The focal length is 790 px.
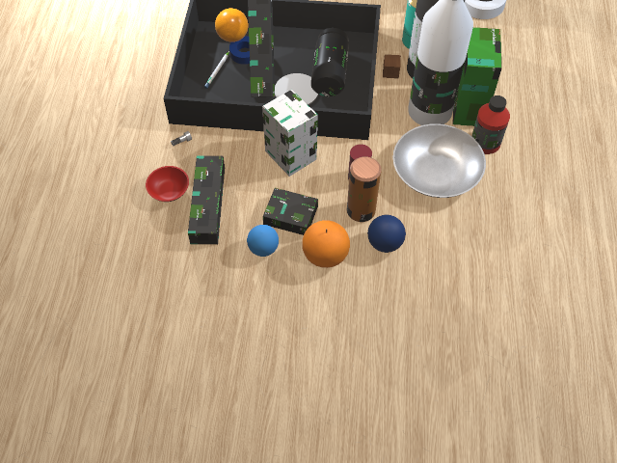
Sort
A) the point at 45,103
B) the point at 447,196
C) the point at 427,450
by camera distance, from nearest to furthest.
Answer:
the point at 427,450
the point at 447,196
the point at 45,103

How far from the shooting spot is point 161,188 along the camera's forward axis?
1.49 m

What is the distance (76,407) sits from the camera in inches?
49.85

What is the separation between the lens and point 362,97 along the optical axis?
161.7cm

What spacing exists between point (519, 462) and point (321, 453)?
0.30 meters

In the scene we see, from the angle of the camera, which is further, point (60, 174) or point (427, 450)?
point (60, 174)

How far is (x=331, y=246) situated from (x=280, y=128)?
0.786 ft

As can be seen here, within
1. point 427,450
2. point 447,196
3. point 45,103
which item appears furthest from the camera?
point 45,103

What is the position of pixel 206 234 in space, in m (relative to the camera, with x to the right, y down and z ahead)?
(-0.180, 0.006, 1.403)

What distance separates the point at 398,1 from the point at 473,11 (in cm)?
16.7

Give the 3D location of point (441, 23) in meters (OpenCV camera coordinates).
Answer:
(0.227, -0.357, 1.374)

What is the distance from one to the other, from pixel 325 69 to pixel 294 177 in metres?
0.23

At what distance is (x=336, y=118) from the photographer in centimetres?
151.7

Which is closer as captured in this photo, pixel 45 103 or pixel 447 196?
pixel 447 196

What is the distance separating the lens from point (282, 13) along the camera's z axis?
5.556 feet

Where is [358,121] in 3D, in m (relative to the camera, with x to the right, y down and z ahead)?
(0.094, -0.210, 1.518)

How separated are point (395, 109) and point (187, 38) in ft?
1.50

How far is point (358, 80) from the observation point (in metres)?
1.64

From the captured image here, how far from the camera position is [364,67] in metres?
1.66

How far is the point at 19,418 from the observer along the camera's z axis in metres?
1.26

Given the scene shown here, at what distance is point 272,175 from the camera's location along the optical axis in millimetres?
1516

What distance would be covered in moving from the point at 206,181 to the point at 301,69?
1.181 ft
